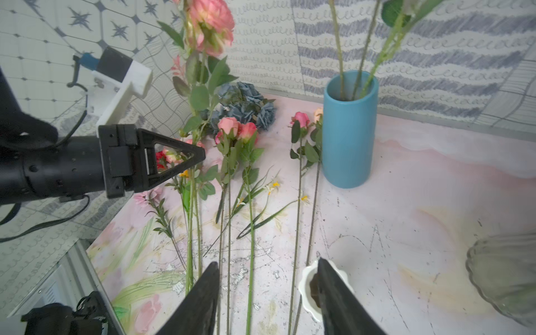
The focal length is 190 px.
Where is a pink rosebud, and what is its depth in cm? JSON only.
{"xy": [227, 124], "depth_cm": 50.7}
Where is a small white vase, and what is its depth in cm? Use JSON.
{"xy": [304, 287], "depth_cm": 19.2}
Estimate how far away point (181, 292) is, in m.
0.41
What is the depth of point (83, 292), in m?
0.48
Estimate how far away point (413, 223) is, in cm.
34.2
